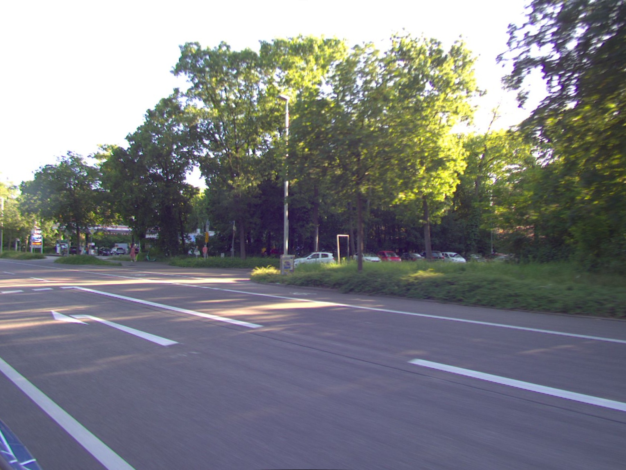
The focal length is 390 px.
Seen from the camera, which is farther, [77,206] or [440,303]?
[77,206]

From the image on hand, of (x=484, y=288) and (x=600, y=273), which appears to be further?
(x=600, y=273)

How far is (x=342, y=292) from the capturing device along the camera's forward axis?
46.1 feet

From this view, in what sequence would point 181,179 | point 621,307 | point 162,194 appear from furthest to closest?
point 181,179
point 162,194
point 621,307

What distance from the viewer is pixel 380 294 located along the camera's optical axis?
1318cm

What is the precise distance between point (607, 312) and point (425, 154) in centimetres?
692

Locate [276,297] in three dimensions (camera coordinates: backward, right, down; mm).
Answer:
(-12192, -1134, 1907)

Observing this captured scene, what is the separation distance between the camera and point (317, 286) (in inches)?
607

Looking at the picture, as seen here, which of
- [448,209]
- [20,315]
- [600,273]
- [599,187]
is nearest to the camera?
[20,315]

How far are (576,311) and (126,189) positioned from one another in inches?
1481

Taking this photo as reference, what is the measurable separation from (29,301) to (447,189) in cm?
2508

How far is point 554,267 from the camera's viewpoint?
17563 mm

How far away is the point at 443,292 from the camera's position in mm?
12007

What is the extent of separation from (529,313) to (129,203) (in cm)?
3476

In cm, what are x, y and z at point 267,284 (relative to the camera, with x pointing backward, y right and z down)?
(-1728, -204, 211)

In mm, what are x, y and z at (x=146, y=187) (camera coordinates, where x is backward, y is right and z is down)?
(-36848, -15839, -4439)

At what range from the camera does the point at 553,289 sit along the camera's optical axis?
1054 cm

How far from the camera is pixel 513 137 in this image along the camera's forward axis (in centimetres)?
1026

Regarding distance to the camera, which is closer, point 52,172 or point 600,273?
point 600,273

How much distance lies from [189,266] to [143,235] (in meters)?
14.8

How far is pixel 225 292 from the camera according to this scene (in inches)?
527

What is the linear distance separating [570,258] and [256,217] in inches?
1123

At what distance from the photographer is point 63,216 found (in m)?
34.9
